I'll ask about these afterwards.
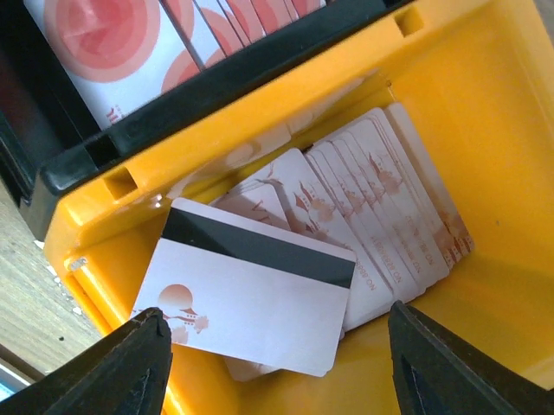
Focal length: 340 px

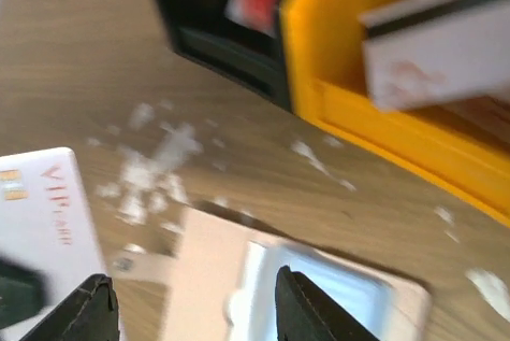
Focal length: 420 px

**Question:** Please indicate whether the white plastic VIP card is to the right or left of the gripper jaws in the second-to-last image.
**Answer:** Right.

